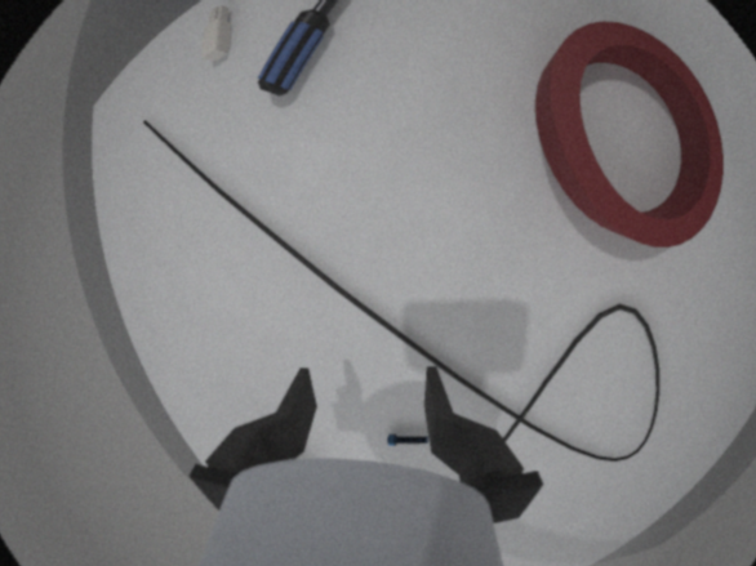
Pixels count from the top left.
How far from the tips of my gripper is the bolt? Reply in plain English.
About 87 mm from the bolt.
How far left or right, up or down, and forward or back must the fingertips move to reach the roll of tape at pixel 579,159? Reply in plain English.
To get to the roll of tape: 78 mm to the right, 98 mm up and 3 mm back.
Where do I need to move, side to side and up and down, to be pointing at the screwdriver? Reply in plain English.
Shift it 34 mm to the left and 154 mm up.
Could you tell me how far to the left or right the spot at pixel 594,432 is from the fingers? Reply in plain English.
Looks like 157 mm to the right.
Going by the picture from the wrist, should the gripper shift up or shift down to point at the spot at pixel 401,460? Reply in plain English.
Go down.
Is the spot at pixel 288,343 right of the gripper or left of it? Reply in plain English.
Easy: left.
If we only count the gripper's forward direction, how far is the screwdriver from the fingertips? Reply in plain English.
Roughly 32 mm.
